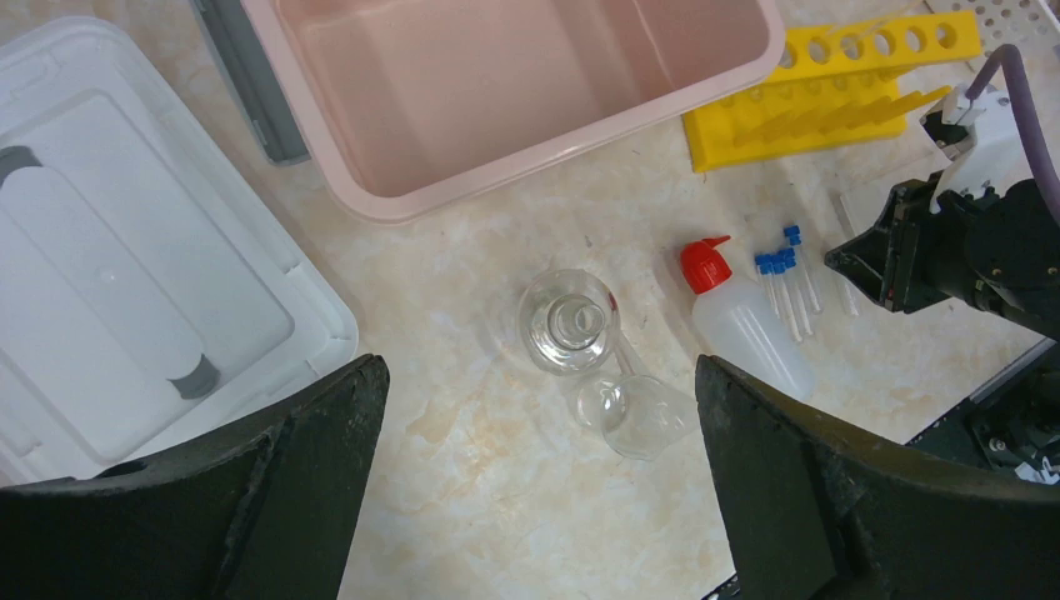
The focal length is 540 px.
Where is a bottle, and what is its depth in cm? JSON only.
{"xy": [738, 325], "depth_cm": 42.4}
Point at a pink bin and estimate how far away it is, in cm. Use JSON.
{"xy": [454, 93], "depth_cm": 42.6}
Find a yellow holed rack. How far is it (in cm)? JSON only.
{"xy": [829, 103], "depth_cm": 50.1}
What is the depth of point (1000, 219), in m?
0.294
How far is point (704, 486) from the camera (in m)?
0.458
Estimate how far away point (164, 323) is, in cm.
36.5
